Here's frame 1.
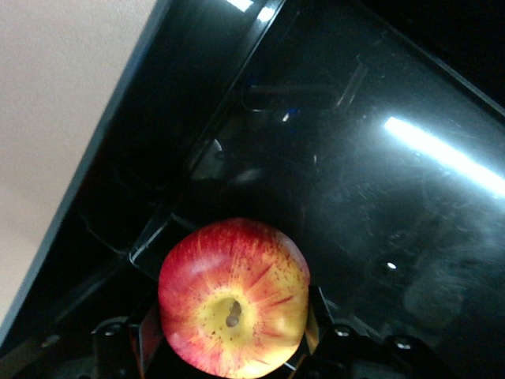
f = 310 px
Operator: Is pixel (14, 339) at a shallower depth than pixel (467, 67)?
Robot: yes
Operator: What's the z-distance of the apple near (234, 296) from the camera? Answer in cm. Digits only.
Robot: 12.7
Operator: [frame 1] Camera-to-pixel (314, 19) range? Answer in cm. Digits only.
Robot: 16.3
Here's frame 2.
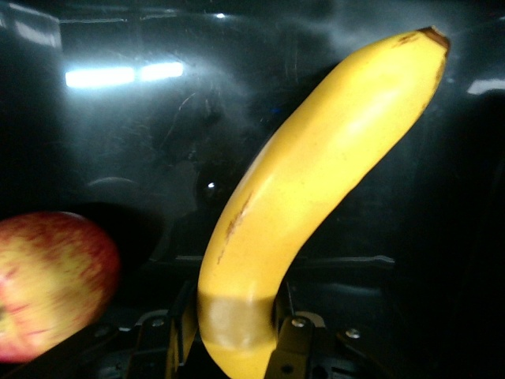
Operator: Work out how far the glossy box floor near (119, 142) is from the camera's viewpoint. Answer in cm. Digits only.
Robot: 17.4
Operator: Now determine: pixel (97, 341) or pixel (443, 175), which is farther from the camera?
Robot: pixel (443, 175)
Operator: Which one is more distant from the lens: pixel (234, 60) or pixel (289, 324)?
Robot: pixel (234, 60)
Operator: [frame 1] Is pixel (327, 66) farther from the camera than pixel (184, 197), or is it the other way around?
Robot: pixel (184, 197)
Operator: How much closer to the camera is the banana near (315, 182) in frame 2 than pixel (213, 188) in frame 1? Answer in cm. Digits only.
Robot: 8.6
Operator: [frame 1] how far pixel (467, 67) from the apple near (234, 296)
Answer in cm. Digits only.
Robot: 16.1
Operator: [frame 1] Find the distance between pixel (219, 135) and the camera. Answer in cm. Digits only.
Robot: 18.7
